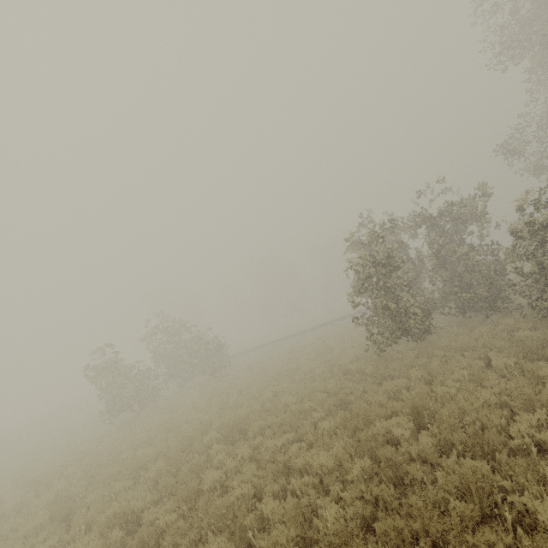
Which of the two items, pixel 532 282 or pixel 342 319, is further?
pixel 342 319

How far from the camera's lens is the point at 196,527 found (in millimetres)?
5898

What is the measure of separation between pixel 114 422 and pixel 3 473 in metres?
6.03

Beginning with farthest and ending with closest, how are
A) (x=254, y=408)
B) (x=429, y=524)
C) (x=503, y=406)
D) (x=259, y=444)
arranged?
(x=254, y=408) > (x=259, y=444) > (x=503, y=406) > (x=429, y=524)

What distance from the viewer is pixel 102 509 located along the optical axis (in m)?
7.81

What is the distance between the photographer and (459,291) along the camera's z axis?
14.0 meters

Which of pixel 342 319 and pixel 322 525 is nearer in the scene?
pixel 322 525

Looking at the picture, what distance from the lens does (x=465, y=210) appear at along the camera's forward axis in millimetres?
13891

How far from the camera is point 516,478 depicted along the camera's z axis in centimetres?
438

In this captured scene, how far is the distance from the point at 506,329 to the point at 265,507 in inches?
449

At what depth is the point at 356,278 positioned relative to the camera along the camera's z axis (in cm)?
1152

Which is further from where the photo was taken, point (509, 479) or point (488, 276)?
point (488, 276)

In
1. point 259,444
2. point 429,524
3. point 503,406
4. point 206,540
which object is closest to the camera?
point 429,524

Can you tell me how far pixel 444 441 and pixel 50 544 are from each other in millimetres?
10163

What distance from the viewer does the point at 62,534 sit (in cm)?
756

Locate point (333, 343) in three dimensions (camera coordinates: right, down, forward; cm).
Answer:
(450, 527, 2070)

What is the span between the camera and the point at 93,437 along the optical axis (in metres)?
17.2

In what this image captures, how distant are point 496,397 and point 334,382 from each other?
5.62 meters

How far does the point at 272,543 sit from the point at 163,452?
25.7 feet

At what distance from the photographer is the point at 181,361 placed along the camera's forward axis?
2370 centimetres

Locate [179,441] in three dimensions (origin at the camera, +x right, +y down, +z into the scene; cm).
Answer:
(-396, 701, 1147)
